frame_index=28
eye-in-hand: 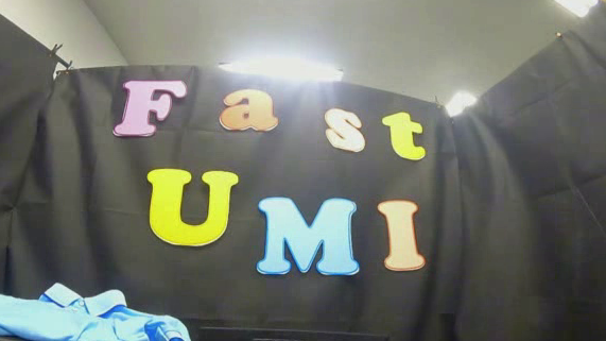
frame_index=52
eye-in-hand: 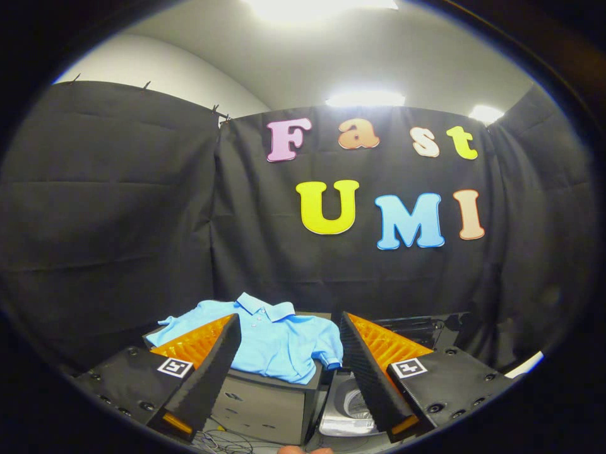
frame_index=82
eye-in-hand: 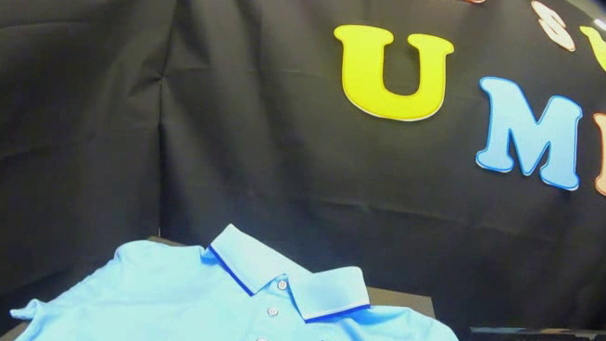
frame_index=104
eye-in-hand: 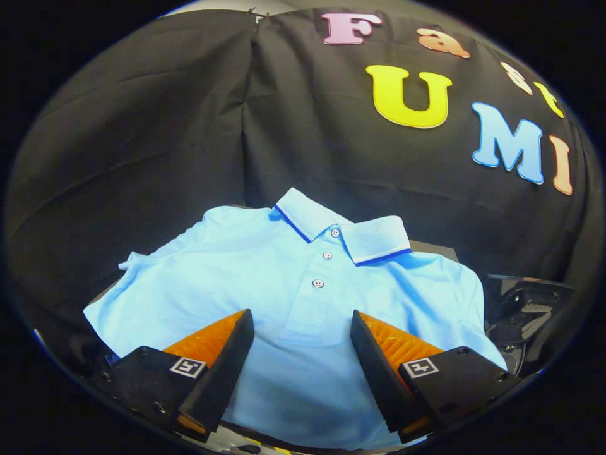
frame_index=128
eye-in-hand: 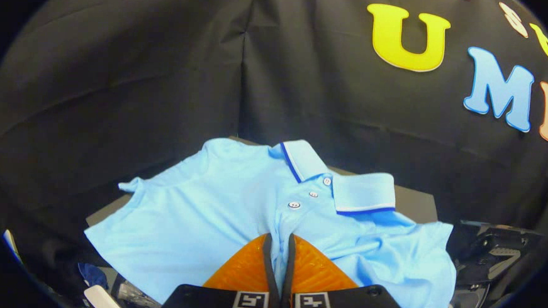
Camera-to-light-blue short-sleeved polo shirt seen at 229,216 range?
approximately 0.20 m
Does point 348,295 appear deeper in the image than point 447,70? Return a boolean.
false
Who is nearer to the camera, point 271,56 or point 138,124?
point 138,124
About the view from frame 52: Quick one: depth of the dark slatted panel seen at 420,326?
approximately 0.41 m
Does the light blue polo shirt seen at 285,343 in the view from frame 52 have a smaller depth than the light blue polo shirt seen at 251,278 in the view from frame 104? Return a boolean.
false
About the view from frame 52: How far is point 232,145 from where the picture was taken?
approximately 1.10 m
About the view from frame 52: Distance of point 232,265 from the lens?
approximately 1.02 m
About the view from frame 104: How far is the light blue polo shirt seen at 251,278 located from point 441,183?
approximately 0.73 m
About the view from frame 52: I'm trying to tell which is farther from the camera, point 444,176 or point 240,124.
point 240,124
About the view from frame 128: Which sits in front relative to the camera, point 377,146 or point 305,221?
point 305,221
